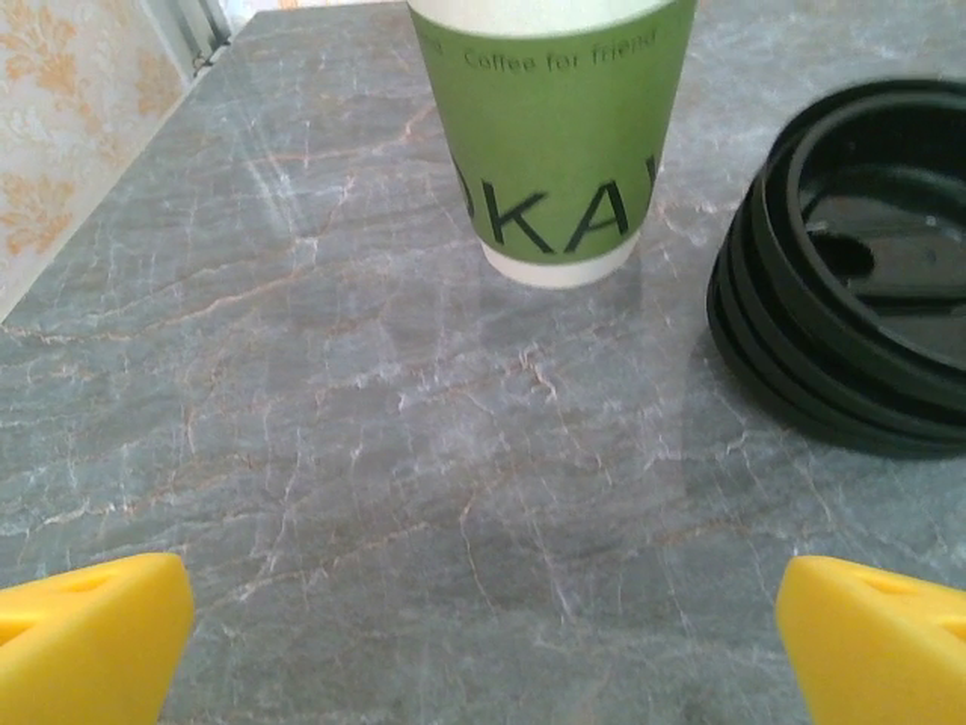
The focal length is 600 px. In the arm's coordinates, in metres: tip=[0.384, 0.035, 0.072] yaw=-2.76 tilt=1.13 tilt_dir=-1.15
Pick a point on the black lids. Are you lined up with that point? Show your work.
Black lids: at (852, 302)
Going straight down, the gripper lands at: (509, 670)
Gap right in the image ≈ 0.078 m
Gap up in the image ≈ 0.054 m
Image right, in the arm's axes = (cos(yaw), sin(yaw)) = (cos(-2.76), sin(-2.76)) = (-0.928, -0.372)
Image up, in the arm's axes = (-sin(yaw), cos(yaw)) = (0.372, -0.928)
Move = gap right × image right + gap up × image up = 0.078 × (-0.928, -0.372) + 0.054 × (0.372, -0.928) = (-0.052, -0.079) m
Goal = tip + move = (0.384, 0.035) + (-0.052, -0.079) = (0.332, -0.044) m
Length of the move = √((-0.052)² + (-0.079)²) = 0.095 m
Lined up (within 0.02 m)? 0.095 ≥ 0.02, so no
